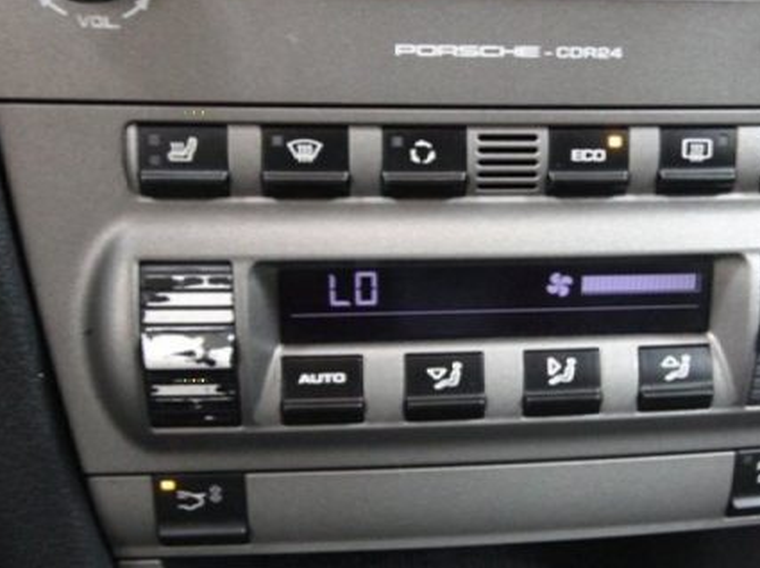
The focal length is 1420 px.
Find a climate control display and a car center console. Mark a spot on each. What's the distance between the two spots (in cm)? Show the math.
Climate control display: pixel (490, 300), depth: about 31.7 cm
Car center console: pixel (464, 183), depth: about 30.1 cm
Difference across the image: about 2.6 cm
Depth difference = 31.7 - 30.1 = 1.6 cm
Distance = sqrt(difference across the image^2 + depth difference^2) = sqrt(2.6^2 + 1.6^2) = 3.1 cm
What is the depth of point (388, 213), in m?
0.30
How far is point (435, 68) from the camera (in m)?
0.29
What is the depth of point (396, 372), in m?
0.32
